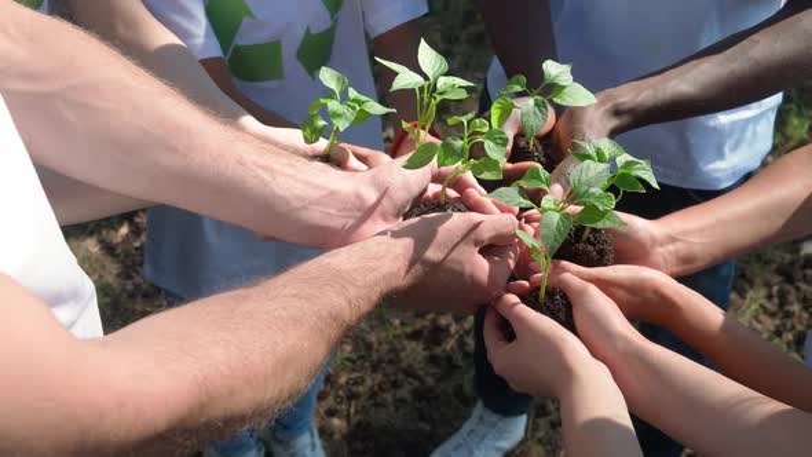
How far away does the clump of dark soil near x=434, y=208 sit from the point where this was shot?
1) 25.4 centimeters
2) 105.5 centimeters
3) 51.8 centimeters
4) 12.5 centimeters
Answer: 2
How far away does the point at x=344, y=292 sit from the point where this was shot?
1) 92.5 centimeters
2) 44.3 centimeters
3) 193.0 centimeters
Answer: 1
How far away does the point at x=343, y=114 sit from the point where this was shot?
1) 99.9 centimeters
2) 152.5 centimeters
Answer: 1
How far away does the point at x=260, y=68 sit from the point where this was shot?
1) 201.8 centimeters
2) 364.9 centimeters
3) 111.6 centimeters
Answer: 3
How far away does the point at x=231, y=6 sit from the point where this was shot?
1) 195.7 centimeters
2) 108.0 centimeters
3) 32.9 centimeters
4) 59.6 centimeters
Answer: 2
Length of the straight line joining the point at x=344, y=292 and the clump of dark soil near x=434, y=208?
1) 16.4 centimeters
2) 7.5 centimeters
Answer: 1
